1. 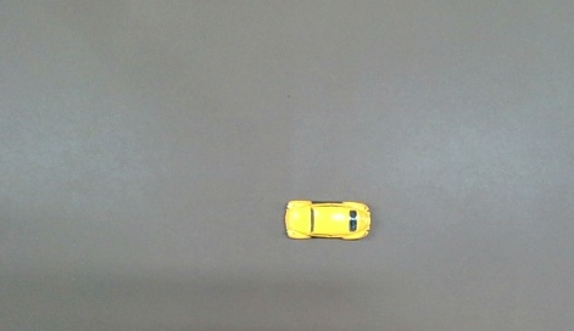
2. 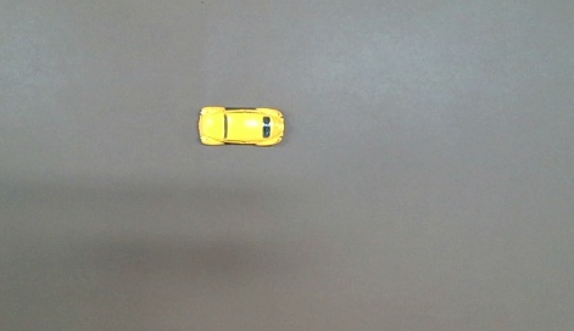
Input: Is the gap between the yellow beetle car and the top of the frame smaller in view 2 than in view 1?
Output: yes
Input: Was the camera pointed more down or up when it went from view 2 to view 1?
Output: up
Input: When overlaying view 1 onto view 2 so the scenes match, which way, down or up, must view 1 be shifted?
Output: up
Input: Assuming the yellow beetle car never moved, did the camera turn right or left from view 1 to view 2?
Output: right
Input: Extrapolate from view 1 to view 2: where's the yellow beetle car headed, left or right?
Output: left
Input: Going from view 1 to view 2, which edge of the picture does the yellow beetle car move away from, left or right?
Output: right
